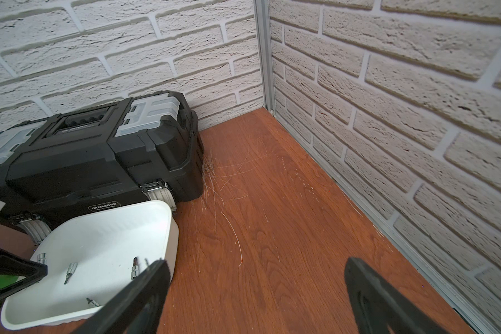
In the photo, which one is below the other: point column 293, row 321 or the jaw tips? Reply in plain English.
In the photo, point column 293, row 321 is below the jaw tips.

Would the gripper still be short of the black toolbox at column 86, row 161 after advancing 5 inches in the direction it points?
yes

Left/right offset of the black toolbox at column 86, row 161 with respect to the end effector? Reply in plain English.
To line the gripper up with the black toolbox at column 86, row 161, it needs to move 11.5 inches left.

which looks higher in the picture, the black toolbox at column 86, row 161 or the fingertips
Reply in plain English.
The black toolbox at column 86, row 161 is higher in the picture.

